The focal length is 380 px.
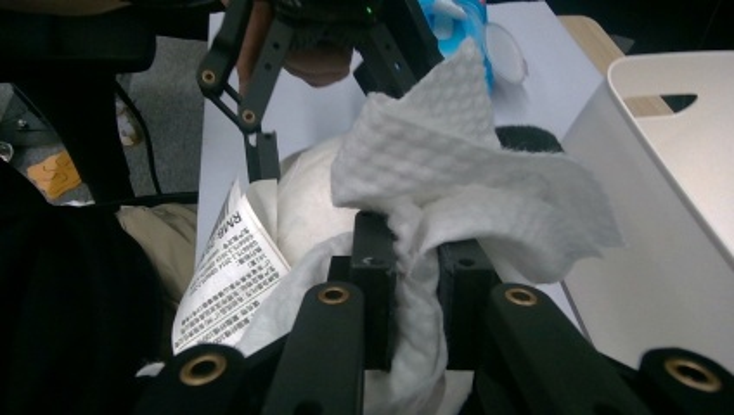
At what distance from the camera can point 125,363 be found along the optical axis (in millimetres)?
334

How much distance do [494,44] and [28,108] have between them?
1490 mm

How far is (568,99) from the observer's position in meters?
0.468

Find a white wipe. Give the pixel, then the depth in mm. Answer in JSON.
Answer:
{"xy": [459, 185], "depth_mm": 92}

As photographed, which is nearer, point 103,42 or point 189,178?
point 103,42

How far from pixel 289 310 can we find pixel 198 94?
1490 millimetres

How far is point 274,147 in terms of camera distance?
0.167 metres

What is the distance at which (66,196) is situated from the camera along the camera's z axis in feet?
3.548

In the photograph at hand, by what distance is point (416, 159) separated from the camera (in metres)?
0.088

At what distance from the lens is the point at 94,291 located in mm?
341

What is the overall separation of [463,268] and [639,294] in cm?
23.6

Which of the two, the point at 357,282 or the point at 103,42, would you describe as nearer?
the point at 357,282

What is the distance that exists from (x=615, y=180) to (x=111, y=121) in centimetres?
55.7

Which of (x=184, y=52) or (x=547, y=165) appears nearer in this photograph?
(x=547, y=165)

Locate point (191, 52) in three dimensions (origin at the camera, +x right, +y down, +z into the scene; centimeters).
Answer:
(-70.6, -62.2, 150.5)

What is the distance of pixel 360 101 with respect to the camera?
43.6 cm

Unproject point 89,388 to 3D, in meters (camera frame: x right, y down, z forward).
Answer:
(-0.230, 0.150, 0.309)

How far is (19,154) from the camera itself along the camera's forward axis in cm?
117.3
